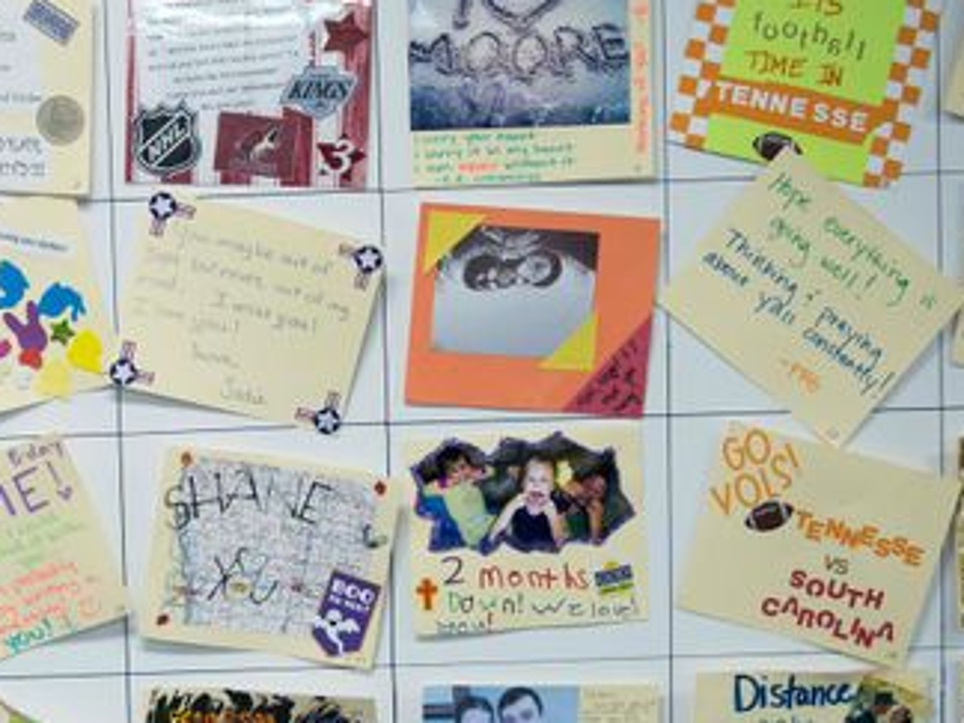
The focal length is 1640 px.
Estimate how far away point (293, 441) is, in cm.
119.2
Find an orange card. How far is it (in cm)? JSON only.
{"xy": [531, 310], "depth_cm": 118.5}
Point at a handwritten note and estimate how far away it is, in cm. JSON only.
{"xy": [810, 299], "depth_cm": 118.3}
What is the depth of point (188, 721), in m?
1.200
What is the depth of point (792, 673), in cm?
120.1
